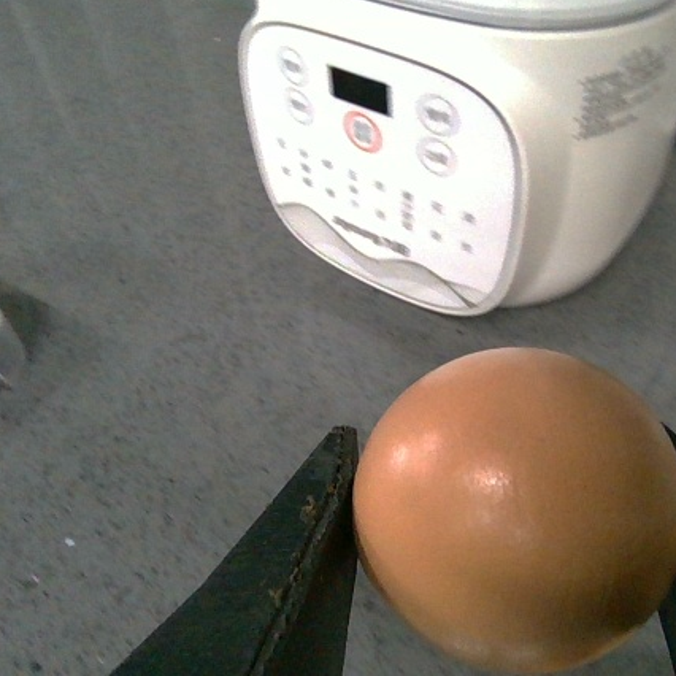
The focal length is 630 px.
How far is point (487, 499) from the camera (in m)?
0.070
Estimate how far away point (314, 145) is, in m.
0.292
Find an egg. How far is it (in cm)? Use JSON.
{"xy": [518, 503], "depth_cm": 7.0}
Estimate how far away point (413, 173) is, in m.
0.268
